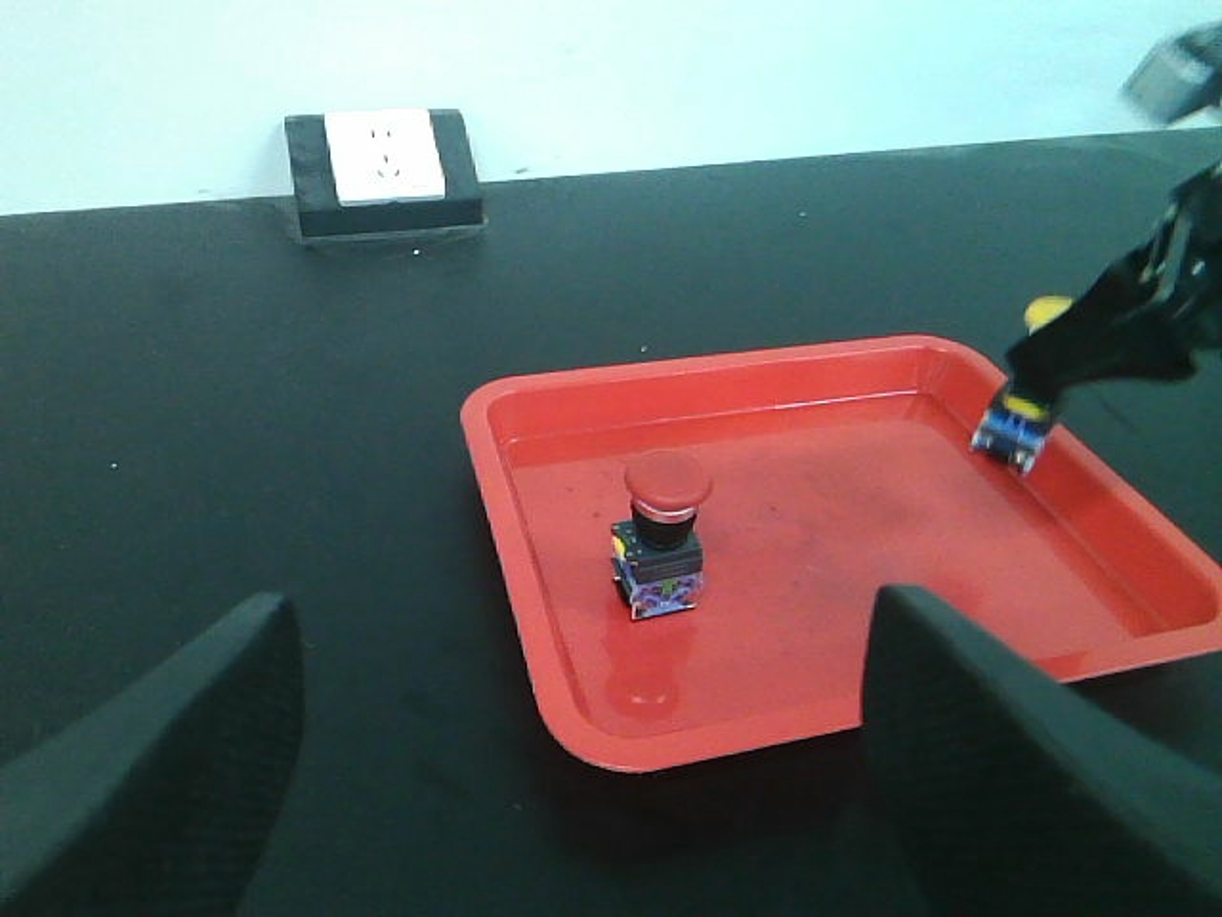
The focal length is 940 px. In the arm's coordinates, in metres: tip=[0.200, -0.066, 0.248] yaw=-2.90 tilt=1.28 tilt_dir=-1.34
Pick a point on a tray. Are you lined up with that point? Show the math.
Tray: pixel (850, 488)
Where the gripper would land if lowered vertically: below the picture
Offset right in the picture ≈ 0.165 m
Offset up in the picture ≈ 0.310 m
Picture right, in the arm's axes = (cos(yaw), sin(yaw)) = (cos(-2.90), sin(-2.90)) = (-0.971, -0.239)
Picture up, in the arm's axes = (-sin(yaw), cos(yaw)) = (0.239, -0.971)
Move = offset right × picture right + offset up × picture up = 0.165 × (-0.971, -0.239) + 0.310 × (0.239, -0.971) = (-0.086, -0.340) m
Goal = tip + move = (0.200, -0.066) + (-0.086, -0.340) = (0.114, -0.406) m
Length of the move = √((-0.086)² + (-0.340)²) = 0.351 m
Lined up (within 0.02 m)? 0.351 ≥ 0.02, so no
